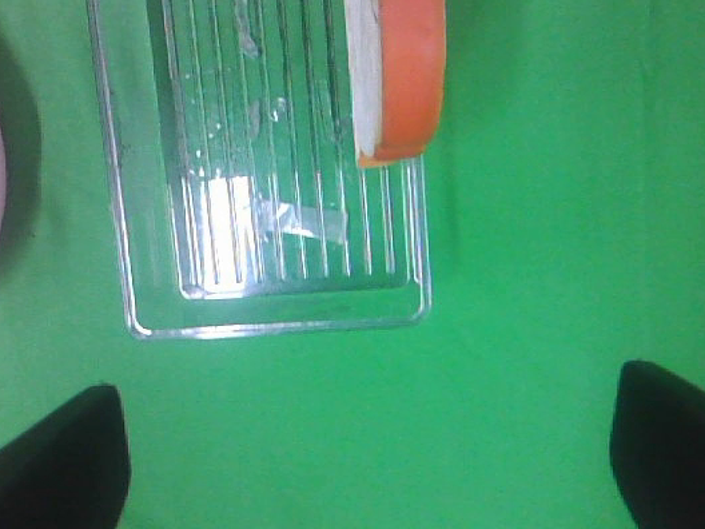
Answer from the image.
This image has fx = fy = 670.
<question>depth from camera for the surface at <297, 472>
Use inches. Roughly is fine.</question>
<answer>around 14 in</answer>
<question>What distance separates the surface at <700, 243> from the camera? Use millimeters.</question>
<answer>around 321 mm</answer>
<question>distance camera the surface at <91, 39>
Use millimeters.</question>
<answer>around 326 mm</answer>
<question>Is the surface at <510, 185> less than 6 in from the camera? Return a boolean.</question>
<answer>false</answer>
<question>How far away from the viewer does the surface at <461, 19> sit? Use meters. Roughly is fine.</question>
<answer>around 0.31 m</answer>
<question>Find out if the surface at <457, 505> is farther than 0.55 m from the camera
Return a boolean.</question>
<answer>false</answer>
